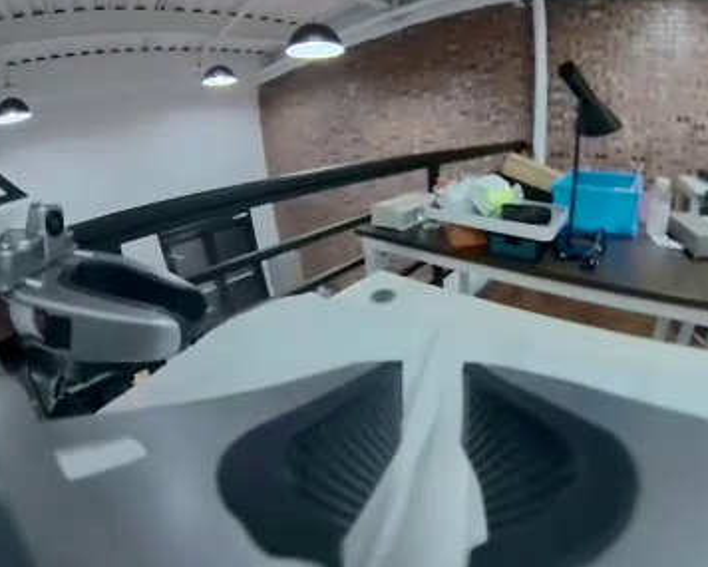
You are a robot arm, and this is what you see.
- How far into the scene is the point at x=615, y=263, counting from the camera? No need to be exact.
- Maybe 0.6 m.
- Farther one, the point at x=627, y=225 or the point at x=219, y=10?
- The point at x=219, y=10 is further.
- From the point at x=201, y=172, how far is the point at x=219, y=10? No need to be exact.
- It's about 3.0 m.
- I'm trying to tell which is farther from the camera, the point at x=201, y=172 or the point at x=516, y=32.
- The point at x=201, y=172, by depth.
